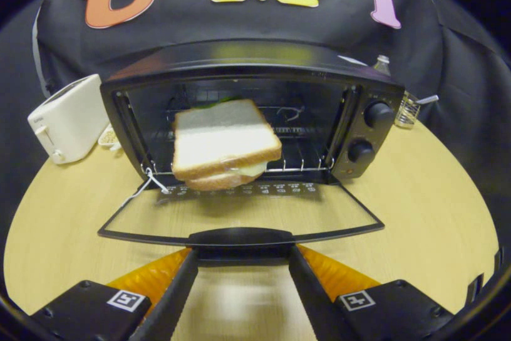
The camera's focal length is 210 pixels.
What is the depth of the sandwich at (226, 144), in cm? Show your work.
Physical size ≈ 11.0 cm
Edges: (173, 156), (276, 134)
Size in the image = √((276 − 173)² + (156 − 134)²) = 105 px
Depth = focal length × physical size / size in the image = 210 × 11.0 / 105 = 22.0 cm
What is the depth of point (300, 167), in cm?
28.9
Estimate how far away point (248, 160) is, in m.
0.197
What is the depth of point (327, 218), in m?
0.257
